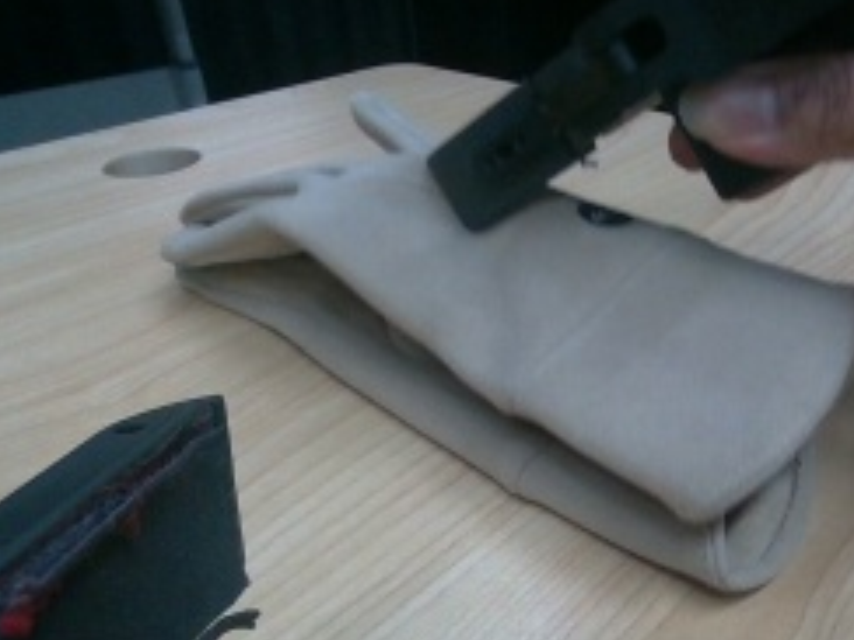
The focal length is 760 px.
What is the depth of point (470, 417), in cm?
20.9
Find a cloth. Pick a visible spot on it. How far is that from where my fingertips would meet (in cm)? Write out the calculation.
Where the fingertips would meet: at (604, 453), depth ~ 11.4 cm
Cloth: at (614, 358), depth ~ 17.9 cm
Forward = object depth - fingertip depth = 17.9 - 11.4 = 6.5 cm
Right of the fingertips ~ 0.8 cm
Down from the fingertips ~ -1.8 cm
Straight-line distance = sqrt(forward**2 + right**2 + down**2) = sqrt(6.5**2 + 0.8**2 + (-1.8)**2) = 6.8 cm
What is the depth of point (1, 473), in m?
0.200
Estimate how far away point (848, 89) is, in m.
0.148
